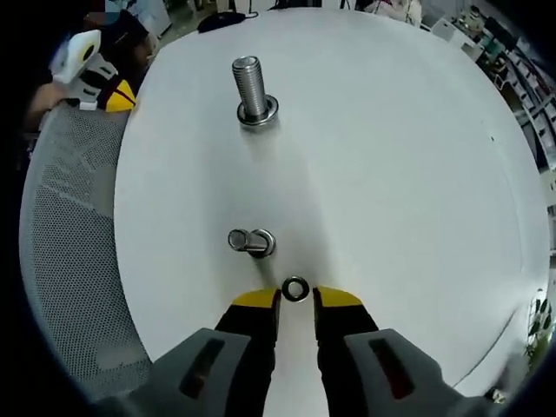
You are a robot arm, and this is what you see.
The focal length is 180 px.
> i need the depth for point <228, 64>
(A) 69.1 centimetres
(B) 28.5 centimetres
(C) 18.3 centimetres
(D) 44.4 centimetres
C
> Taking depth into account, what's the distance between point <227, 153> and point <163, 140>?
(A) 8.7 centimetres
(B) 12.7 centimetres
(C) 4.1 centimetres
(D) 5.9 centimetres
A
> I'd like the distance from the camera to point <163, 140>.
(A) 4.8 centimetres
(B) 15.6 centimetres
(C) 8.7 centimetres
(D) 27.9 centimetres
B
> Depth of point <299, 198> from the viewer?
(A) 6.6 centimetres
(B) 13.7 centimetres
(C) 3.2 centimetres
(D) 1.6 centimetres
B
> From this vantage point, how far off is point <414, 265>?
(A) 12.2 centimetres
(B) 21.7 centimetres
(C) 6.9 centimetres
(D) 38.6 centimetres
A
> Need depth of point <433, 202> from the camera.
(A) 6.7 centimetres
(B) 13.4 centimetres
(C) 3.3 centimetres
(D) 1.6 centimetres
B
> Find the distance between point <185, 186> and the camera.
(A) 14.2 centimetres
(B) 6.7 centimetres
(C) 30.1 centimetres
A
> How far away from the viewer does point <227, 153> sit?
(A) 14.7 centimetres
(B) 24.7 centimetres
(C) 41.3 centimetres
A
